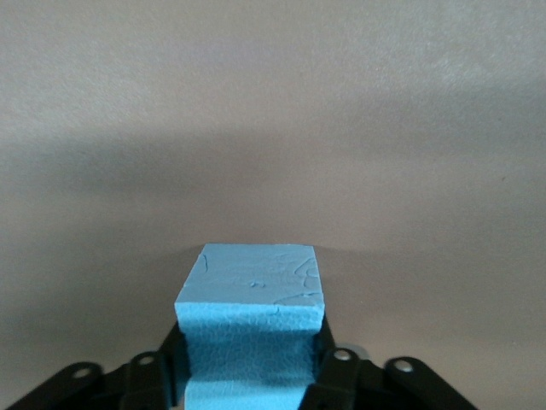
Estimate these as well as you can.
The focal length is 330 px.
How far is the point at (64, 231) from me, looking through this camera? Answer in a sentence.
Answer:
Relative to the camera, the point at (64, 231) sits at a depth of 7.2 inches.
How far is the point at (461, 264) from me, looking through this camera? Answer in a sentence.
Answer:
Relative to the camera, the point at (461, 264) sits at a depth of 7.1 inches.
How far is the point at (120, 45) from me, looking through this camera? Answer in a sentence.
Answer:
Relative to the camera, the point at (120, 45) sits at a depth of 6.1 inches.
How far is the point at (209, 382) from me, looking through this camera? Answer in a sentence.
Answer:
Relative to the camera, the point at (209, 382) sits at a depth of 5.3 inches.
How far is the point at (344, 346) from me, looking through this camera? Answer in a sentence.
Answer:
Relative to the camera, the point at (344, 346) sits at a depth of 7.8 inches.
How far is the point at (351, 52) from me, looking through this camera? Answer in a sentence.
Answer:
Relative to the camera, the point at (351, 52) sits at a depth of 6.0 inches.
